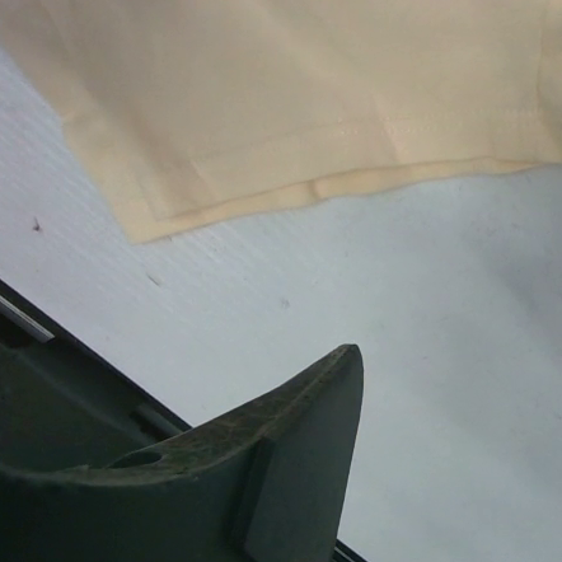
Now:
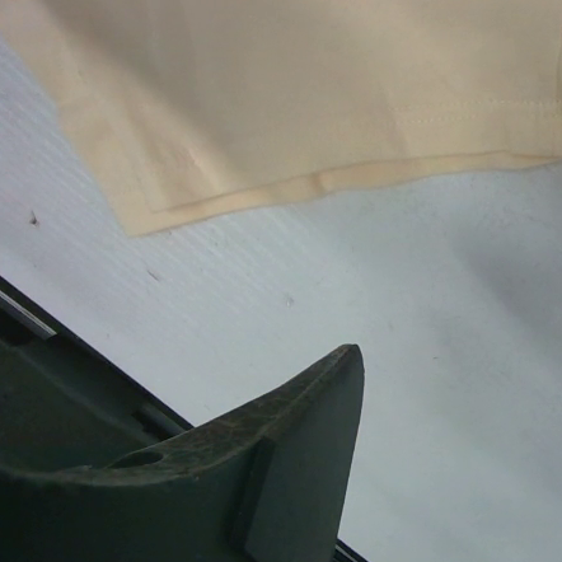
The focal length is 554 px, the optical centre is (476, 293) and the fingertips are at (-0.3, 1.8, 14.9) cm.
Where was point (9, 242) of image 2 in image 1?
[12, 247]
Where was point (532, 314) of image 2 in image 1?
[517, 315]
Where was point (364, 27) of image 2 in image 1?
[356, 42]
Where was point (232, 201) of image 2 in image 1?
[230, 208]
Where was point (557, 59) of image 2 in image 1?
[537, 70]
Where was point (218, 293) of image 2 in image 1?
[216, 296]
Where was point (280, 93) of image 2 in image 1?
[277, 105]
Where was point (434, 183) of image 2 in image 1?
[423, 189]
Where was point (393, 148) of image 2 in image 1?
[385, 155]
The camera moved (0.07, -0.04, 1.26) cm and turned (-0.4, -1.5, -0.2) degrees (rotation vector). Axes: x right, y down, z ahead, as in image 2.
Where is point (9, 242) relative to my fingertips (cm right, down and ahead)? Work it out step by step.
Same point in image 1: (12, 247)
Lens distortion: small
With the camera's turn undone = (12, 247) rotated by (0.4, 1.5, 0.2) degrees = (36, 243)
Shift in x = 36 - 9 = 27 px
Pixels from centre = 36 - 476 = -440 px
Depth = (focal length · move right - pixels from centre · move ahead) / shift = (554 · 0.07 - (-440) · 1.26) / 27 = (38.78 - (-554.4)) / 27 = 593.18 / 27 = 22.0 cm
Right of the camera ≈ -18.9 cm
Down from the camera ≈ -2.1 cm
From the fingertips = (right, down, depth) - fingertips = (-18.9, -2.1, 22.0) - (-0.3, 1.8, 14.9) = (-18.6, -3.9, 7.1) cm
Is that point where the fingertips would close? no
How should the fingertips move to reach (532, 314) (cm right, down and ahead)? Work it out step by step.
Same point in image 1: (517, 315)
Lens distortion: small
With the camera's turn undone = (517, 315) rotated by (0.4, 1.5, 0.2) degrees = (532, 311)
Shift in y = 311 - 314 = -3 px, too small to triangulate
Estimated depth ≈ 21.5 cm
Right of the camera = (x - centre x) · depth / focal length = (532 - 476) · 21.5 / 554 = 2.2 cm
Down from the camera = (y - centre y) · depth / focal length = (314 - 293) · 21.5 / 554 = 0.8 cm
From the fingertips = (right, down, depth) - fingertips = (2.2, 0.8, 21.5) - (-0.3, 1.8, 14.9) = (2.5, -1.0, 6.6) cm
Is that point where the fingertips would close? no
